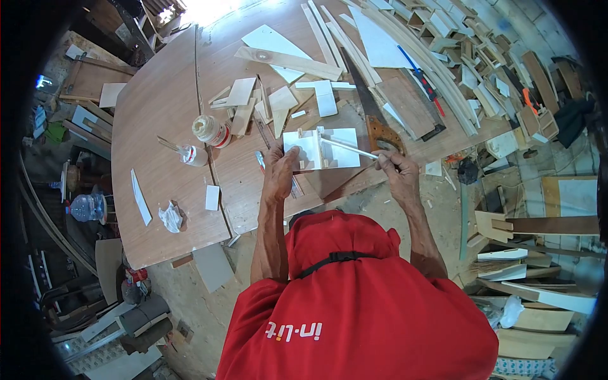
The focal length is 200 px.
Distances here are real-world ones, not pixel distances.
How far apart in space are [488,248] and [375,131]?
6.166ft

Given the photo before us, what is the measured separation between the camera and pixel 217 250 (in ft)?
4.09

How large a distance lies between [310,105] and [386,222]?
1030 mm

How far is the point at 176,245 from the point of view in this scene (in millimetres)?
600

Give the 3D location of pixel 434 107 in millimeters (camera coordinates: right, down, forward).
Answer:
(404, -301, 518)

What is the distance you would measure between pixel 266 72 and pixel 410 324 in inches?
30.21

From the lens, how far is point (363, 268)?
1.018ft

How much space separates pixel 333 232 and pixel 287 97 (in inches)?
16.71

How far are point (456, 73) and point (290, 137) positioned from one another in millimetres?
728

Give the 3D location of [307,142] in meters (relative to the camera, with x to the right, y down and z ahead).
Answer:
(-0.015, -0.113, 0.397)

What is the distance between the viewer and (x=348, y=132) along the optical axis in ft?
1.31

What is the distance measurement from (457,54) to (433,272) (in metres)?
0.81

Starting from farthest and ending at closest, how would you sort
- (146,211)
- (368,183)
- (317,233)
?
(146,211) > (368,183) > (317,233)

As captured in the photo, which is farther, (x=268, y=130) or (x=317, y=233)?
(x=268, y=130)

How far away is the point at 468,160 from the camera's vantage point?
1.17 metres

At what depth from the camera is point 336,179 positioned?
53.4cm

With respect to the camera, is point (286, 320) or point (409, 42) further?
point (409, 42)

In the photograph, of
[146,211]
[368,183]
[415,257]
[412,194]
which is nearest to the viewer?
[412,194]

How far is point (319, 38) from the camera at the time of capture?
0.55 m

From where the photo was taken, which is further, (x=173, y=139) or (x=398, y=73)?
(x=173, y=139)

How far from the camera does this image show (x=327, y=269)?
0.35 meters

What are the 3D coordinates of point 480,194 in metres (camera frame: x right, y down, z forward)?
(1.423, -0.015, 1.227)

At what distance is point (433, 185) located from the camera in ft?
4.22
